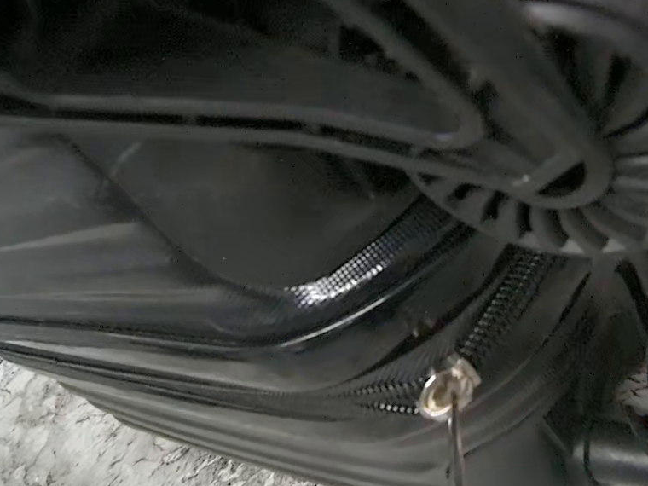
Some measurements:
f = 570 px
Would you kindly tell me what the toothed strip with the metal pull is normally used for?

It is normally used to open and close something, such as a bag.

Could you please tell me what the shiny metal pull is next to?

The metal pull is next to the black zipper teeth, at the end of the strip that slants up to the right.

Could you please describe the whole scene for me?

This is a dim close-up of a shiny black item that looks like a bag or case, with a zipper and a metal pull. A dark ribbed, rounded part with arm-like pieces reaches across the top and right. A pale, mottled surface shows at the lower left.

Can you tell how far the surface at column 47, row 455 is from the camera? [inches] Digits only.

20.0

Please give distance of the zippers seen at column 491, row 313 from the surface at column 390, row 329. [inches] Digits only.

1.0

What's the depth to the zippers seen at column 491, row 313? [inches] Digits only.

5.0

